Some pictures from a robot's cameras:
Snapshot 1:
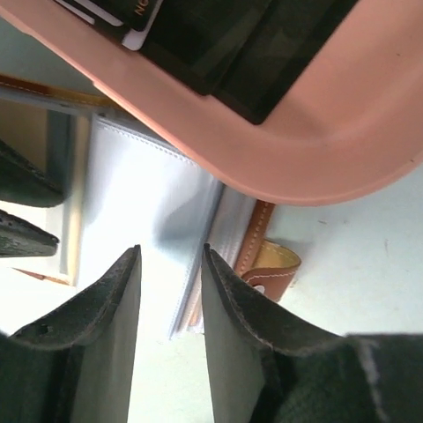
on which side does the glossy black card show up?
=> Right
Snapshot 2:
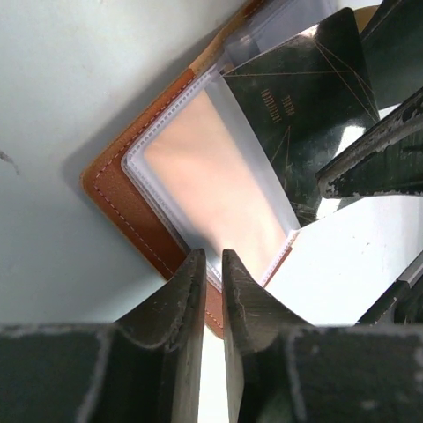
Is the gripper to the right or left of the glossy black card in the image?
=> Left
